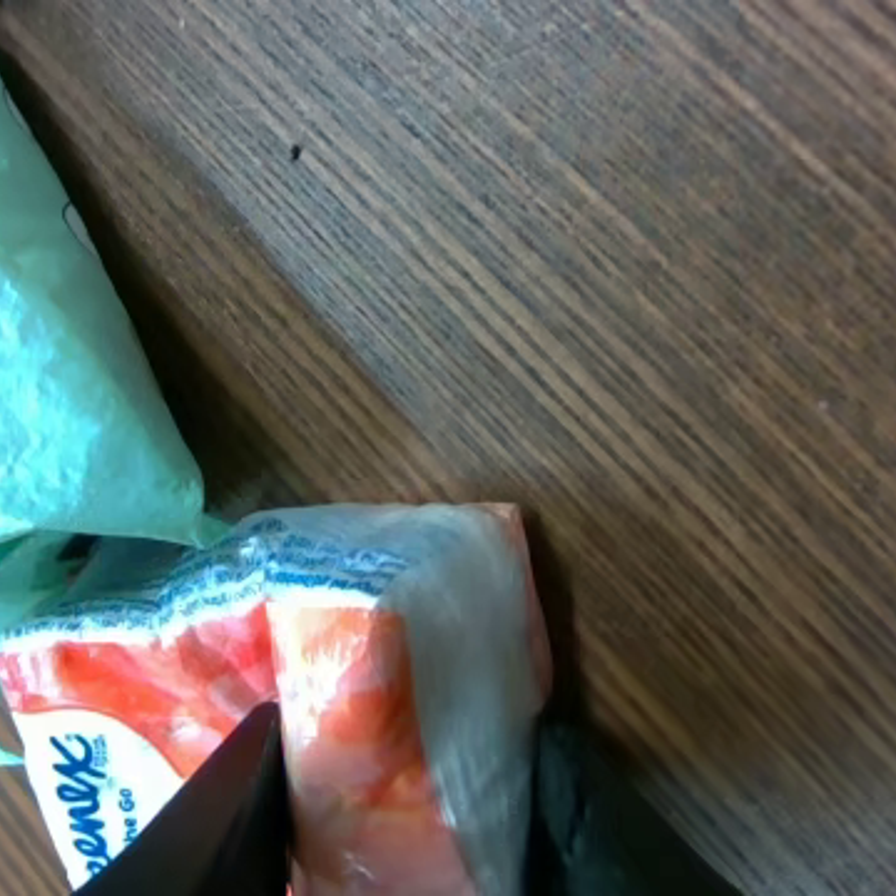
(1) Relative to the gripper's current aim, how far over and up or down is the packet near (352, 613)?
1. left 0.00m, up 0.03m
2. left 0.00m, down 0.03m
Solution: 1
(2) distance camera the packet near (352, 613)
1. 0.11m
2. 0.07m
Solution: 2
